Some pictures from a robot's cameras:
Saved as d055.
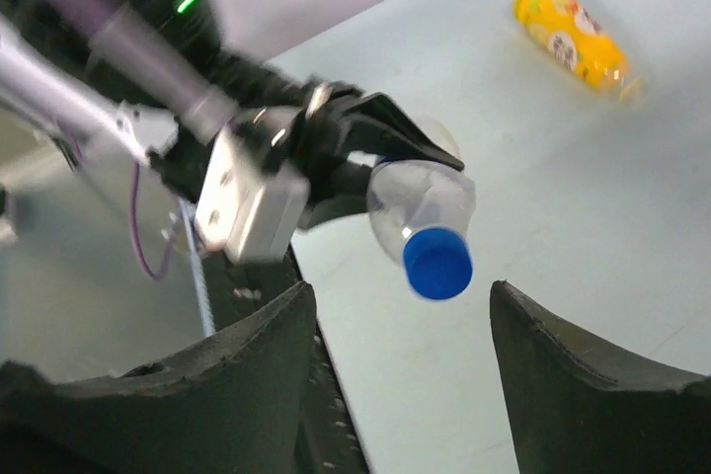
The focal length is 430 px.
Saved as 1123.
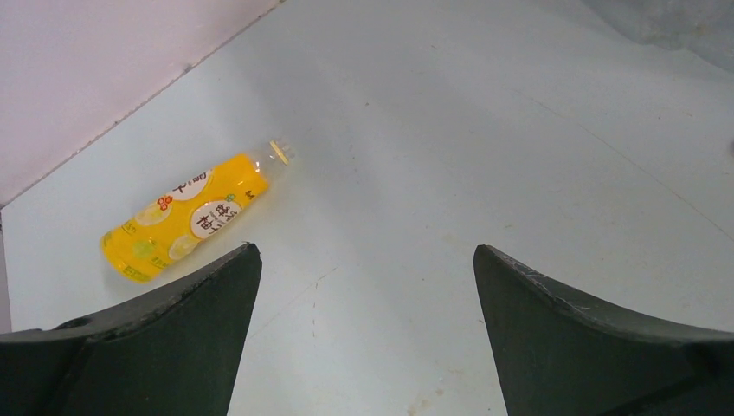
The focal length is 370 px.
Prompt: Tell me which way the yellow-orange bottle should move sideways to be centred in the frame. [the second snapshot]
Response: right

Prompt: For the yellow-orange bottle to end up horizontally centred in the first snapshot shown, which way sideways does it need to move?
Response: left

